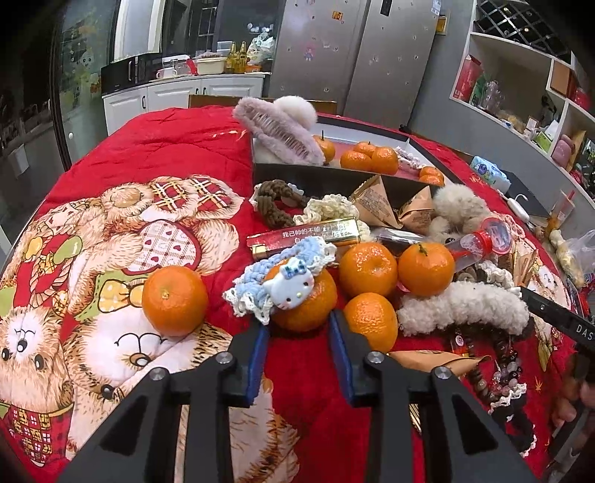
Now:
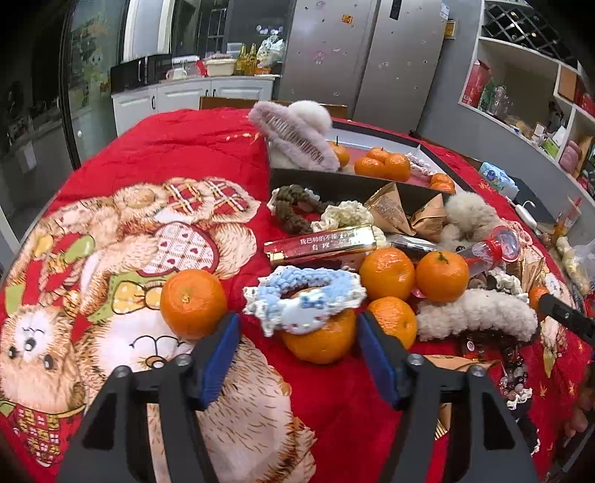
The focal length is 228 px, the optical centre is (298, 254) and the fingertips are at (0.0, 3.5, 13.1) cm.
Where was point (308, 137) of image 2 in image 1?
[293, 132]
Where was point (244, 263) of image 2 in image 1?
[225, 259]
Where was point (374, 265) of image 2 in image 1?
[354, 259]
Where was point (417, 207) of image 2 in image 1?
[404, 200]
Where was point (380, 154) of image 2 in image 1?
[367, 148]
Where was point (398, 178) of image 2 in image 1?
[385, 171]
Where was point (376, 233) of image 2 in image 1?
[361, 227]
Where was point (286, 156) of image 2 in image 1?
[271, 151]
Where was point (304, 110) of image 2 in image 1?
[288, 105]
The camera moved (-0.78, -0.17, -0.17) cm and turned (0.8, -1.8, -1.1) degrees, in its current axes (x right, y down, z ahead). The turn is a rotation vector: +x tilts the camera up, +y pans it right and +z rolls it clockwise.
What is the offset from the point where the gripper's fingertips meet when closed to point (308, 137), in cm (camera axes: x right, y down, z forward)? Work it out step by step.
Match in image 1: (293, 132)
Lens distortion: too large to triangulate
Estimated depth ~ 22.6 cm
Right of the camera ~ 1.2 cm
Down from the camera ~ -12.9 cm
Offset = (right, down, depth) - fingertips = (1.2, -12.9, 22.6) - (0.0, 3.5, 13.1) = (1.2, -16.4, 9.5) cm
Is that point where the fingertips would close? no
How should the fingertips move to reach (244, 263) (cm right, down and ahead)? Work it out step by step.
Match in image 1: (225, 259)
Lens distortion: too large to triangulate
Estimated depth ~ 15.6 cm
Right of the camera = (x - centre x) * depth / focal length = (244 - 298) * 15.6 / 228 = -3.7 cm
Down from the camera = (y - centre y) * depth / focal length = (263 - 254) * 15.6 / 228 = 0.6 cm
Offset = (right, down, depth) - fingertips = (-3.7, 0.6, 15.6) - (0.0, 3.5, 13.1) = (-3.7, -2.9, 2.5) cm
Is that point where the fingertips would close? no
